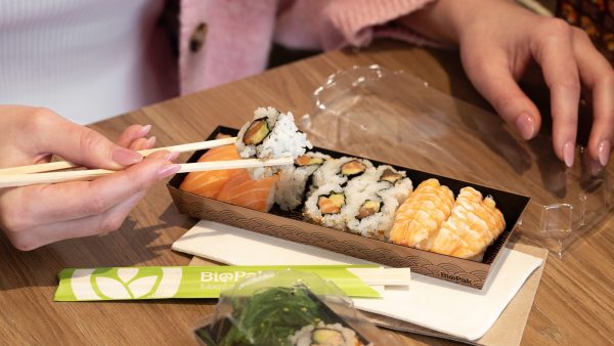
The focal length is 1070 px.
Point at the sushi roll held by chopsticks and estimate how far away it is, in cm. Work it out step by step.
Location: (270, 139)
Edges: (238, 153), (298, 129)
Size in the image = sqrt((298 - 238)^2 + (153 - 129)^2) = 65 px
Actual size ≈ 3.9 cm
Depth = focal length * actual size / size in the image = 1070 * 3.9 / 65 = 64.2 cm
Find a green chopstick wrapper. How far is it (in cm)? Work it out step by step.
Location: (186, 280)
Edges: (60, 284), (374, 265)
Size in the image = sqrt((374 - 60)^2 + (284 - 265)^2) = 315 px
Actual size ≈ 19.0 cm
Depth = focal length * actual size / size in the image = 1070 * 19.0 / 315 = 64.5 cm
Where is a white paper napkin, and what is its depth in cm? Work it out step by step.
Location: (393, 303)
Edges: (175, 242), (507, 303)
Size in the image = sqrt((507 - 175)^2 + (303 - 242)^2) = 338 px
Actual size ≈ 20.3 cm
Depth = focal length * actual size / size in the image = 1070 * 20.3 / 338 = 64.3 cm
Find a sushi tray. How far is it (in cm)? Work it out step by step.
Location: (348, 240)
Edges: (170, 190), (505, 243)
Size in the image = sqrt((505 - 170)^2 + (243 - 190)^2) = 339 px
Actual size ≈ 21.0 cm
Depth = focal length * actual size / size in the image = 1070 * 21.0 / 339 = 66.3 cm
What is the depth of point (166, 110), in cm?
80.5
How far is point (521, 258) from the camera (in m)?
0.666
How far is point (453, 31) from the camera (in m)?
0.871
